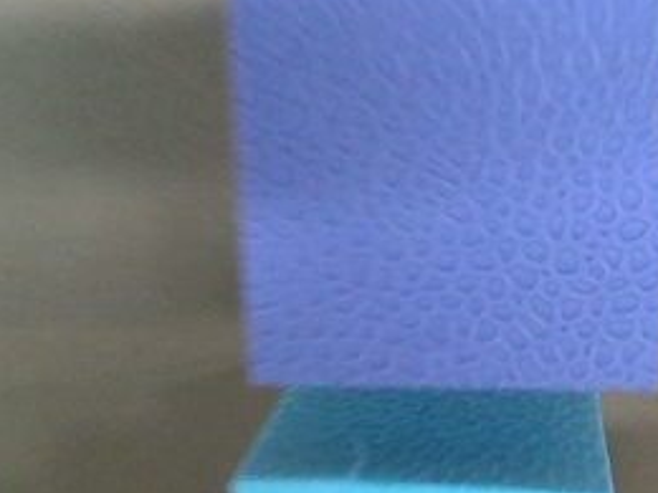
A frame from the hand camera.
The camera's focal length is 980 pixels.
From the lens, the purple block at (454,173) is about 13 centimeters away.
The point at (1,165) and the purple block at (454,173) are 11 centimeters apart.
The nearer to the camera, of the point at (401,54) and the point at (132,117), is the point at (401,54).
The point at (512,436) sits 14 centimeters from the camera.
